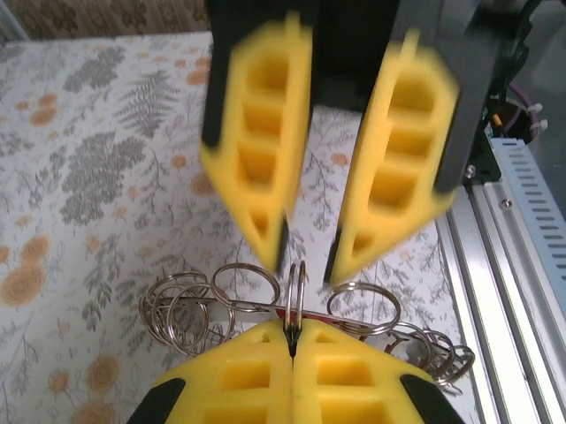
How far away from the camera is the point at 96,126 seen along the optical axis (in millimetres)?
489

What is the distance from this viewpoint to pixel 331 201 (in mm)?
386

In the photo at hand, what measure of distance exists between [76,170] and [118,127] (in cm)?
8.4

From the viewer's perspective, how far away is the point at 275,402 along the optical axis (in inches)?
2.20

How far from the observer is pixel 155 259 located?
36.2 cm

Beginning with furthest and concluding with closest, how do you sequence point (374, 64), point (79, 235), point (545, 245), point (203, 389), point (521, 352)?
point (79, 235) → point (545, 245) → point (521, 352) → point (374, 64) → point (203, 389)

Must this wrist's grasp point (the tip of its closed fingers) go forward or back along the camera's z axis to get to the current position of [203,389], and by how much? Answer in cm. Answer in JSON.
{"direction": "back", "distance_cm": 3.4}

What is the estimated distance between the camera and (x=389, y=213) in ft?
0.297

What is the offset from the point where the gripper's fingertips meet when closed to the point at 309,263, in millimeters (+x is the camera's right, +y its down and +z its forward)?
(22, 17, 253)

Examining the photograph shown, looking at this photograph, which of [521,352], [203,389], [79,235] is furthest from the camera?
[79,235]

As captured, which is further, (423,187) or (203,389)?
(423,187)

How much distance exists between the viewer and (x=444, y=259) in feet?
1.111

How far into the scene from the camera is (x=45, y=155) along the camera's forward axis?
46.3cm

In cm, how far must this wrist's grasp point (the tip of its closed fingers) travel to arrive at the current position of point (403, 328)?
23.9

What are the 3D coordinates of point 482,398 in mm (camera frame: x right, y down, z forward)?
(156, 148, 270)

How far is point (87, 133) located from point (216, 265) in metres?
0.298

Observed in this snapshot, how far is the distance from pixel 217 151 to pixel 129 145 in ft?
1.396

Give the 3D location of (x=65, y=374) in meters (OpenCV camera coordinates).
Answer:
(-0.196, 0.145, 0.303)

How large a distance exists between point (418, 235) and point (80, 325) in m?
0.345

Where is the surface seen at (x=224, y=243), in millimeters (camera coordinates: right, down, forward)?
(-66, 33, 367)

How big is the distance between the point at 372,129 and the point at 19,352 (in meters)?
0.386

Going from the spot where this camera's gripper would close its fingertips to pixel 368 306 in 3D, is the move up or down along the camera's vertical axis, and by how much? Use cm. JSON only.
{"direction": "down", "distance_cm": 5.3}

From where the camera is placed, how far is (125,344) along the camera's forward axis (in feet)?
1.032

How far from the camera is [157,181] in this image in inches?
16.64

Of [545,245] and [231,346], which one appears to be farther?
[545,245]

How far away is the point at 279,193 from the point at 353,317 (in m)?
0.252

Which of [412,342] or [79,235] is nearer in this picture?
[412,342]
